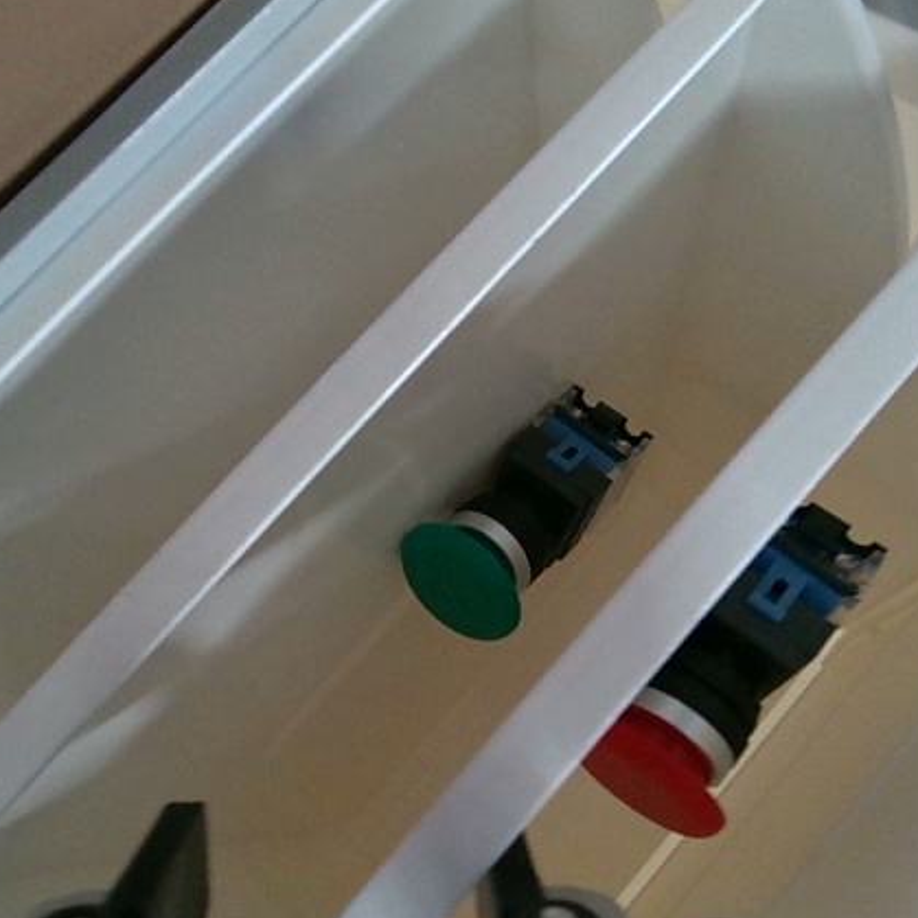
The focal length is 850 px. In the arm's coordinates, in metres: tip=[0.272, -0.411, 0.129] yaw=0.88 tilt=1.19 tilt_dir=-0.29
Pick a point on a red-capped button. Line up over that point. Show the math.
Red-capped button: pixel (660, 774)
Where the gripper would land: (199, 695)
Offset right in the image ≈ 0.061 m
Offset up in the image ≈ -0.022 m
Image right, in the arm's axes = (cos(yaw), sin(yaw)) = (cos(0.88), sin(0.88)) = (0.637, 0.771)
Image up, in the arm's axes = (-sin(yaw), cos(yaw)) = (-0.771, 0.637)
Move = offset right × image right + offset up × image up = 0.061 × (0.637, 0.771) + (-0.022) × (-0.771, 0.637) = (0.056, 0.033) m
Goal = tip + move = (0.272, -0.411) + (0.056, 0.033) = (0.328, -0.378) m
Distance to move = √(0.056² + 0.033²) = 0.065 m
Lined up to begin with (within 0.02 m)? 0.065 ≥ 0.02, so no
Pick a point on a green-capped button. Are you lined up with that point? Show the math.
Green-capped button: pixel (465, 579)
Where the gripper would land: (199, 695)
Offset right in the image ≈ 0.069 m
Offset up in the image ≈ -0.032 m, ignoring height (the point only appears above the landing spot because of the viewpoint)
Image right, in the arm's axes = (cos(yaw), sin(yaw)) = (cos(0.88), sin(0.88)) = (0.637, 0.771)
Image up, in the arm's axes = (-sin(yaw), cos(yaw)) = (-0.771, 0.637)
Move = offset right × image right + offset up × image up = 0.069 × (0.637, 0.771) + (-0.032) × (-0.771, 0.637) = (0.069, 0.033) m
Goal = tip + move = (0.272, -0.411) + (0.069, 0.033) = (0.341, -0.378) m
Distance to move = √(0.069² + 0.033²) = 0.076 m
Lined up (within 0.02 m)? 0.076 ≥ 0.02, so no
